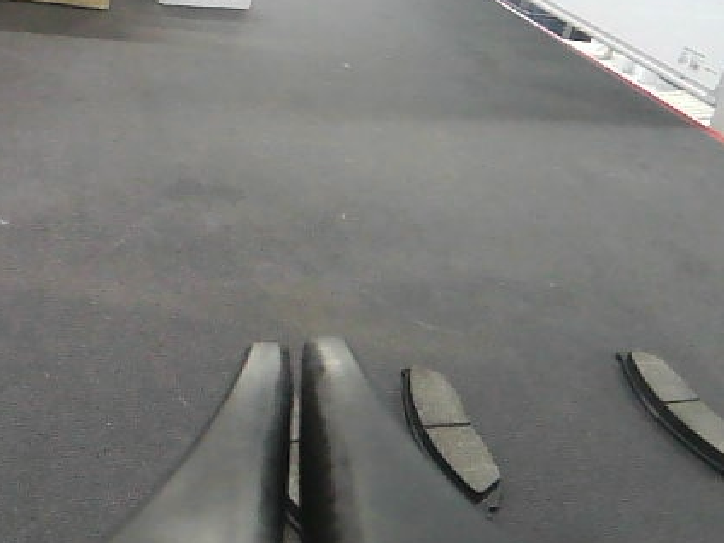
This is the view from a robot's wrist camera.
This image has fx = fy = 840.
Operator: How far from the camera would you say the surface at (186, 328) is? Roughly is fine.
Robot: Around 55 cm.
Operator: Please tell me the depth of the surface at (560, 127) as seen from the camera. Roughly is fine.
Robot: Around 105 cm.
Operator: Tell me the distance from the camera to the surface at (231, 381). Roughly is fine.
Robot: Around 52 cm.
Operator: how about the surface at (347, 304), is it farther than 80 cm from the camera
(Y/N)
Robot: N.
Operator: camera to the surface at (24, 26) distance pls
Roughly is fine.
Robot: Around 95 cm.
Operator: How far off is the surface at (607, 82) from whoever took this picture? Roughly is fine.
Robot: Around 126 cm.
Operator: From this vantage point, how far off is the surface at (581, 531)? Roughly is fine.
Robot: Around 49 cm.
